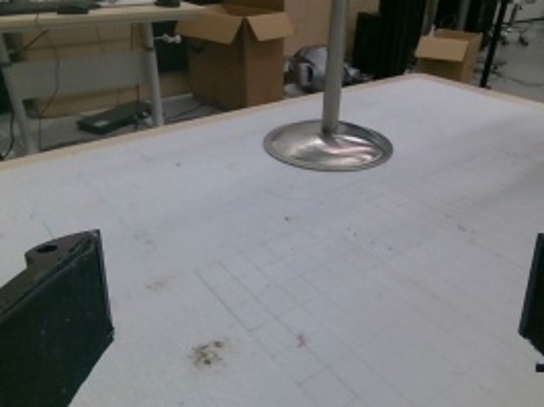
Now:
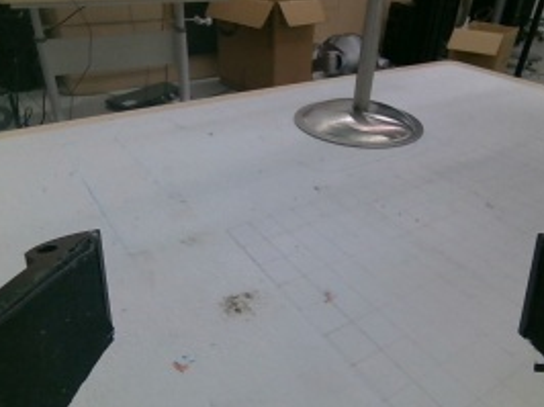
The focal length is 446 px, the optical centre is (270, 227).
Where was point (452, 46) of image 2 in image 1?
[420, 53]
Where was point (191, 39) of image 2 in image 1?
[161, 57]
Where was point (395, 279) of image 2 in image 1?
[370, 315]
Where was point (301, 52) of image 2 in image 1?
[272, 65]
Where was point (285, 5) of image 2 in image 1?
[253, 20]
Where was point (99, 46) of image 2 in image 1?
[67, 68]
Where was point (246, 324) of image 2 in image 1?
[216, 377]
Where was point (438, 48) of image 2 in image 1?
[406, 56]
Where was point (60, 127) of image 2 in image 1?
[20, 165]
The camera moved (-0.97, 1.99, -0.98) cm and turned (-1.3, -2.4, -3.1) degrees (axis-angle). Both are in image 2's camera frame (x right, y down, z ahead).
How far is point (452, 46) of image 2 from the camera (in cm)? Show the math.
Same point in image 1: (420, 53)
Lens distortion: small
Corrected for the turn = (420, 53) rotated by (1.3, 2.4, 3.1) degrees = (452, 48)
Shift in y = 48 − 46 = 2 px, too small to triangulate
Estimated depth ≈ 257.3 cm
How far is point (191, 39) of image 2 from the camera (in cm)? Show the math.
Same point in image 1: (161, 57)
Lens distortion: small
Corrected for the turn = (161, 57) rotated by (1.3, 2.4, 3.1) degrees = (189, 42)
Shift in y = 42 − 39 = 3 px, too small to triangulate
Estimated depth ≈ 259.9 cm
